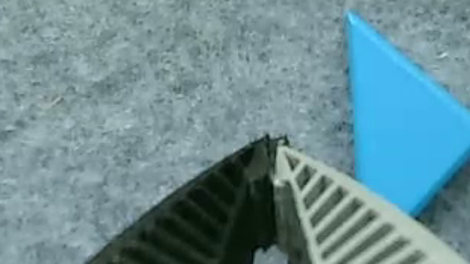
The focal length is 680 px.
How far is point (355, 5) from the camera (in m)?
0.14
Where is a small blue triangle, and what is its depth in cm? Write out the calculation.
Location: (416, 134)
Endpoints: (355, 149), (421, 71)
Apparent size = sqrt((421 - 355)^2 + (149 - 71)^2) = 102 px
Real size ≈ 1.9 cm
Distance from the camera = focal length * real size / apparent size = 680 * 1.9 / 102 = 12.7 cm
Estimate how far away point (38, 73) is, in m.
0.15
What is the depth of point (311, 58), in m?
0.14
